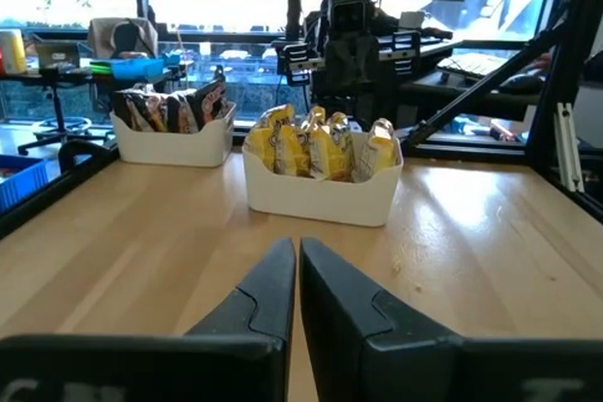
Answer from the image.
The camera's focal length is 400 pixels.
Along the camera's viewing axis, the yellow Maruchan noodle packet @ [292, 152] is 49.1 centimetres out.
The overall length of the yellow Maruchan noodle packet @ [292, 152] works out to 5.9 centimetres.
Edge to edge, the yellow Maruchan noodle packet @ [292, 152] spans 4.0 centimetres.
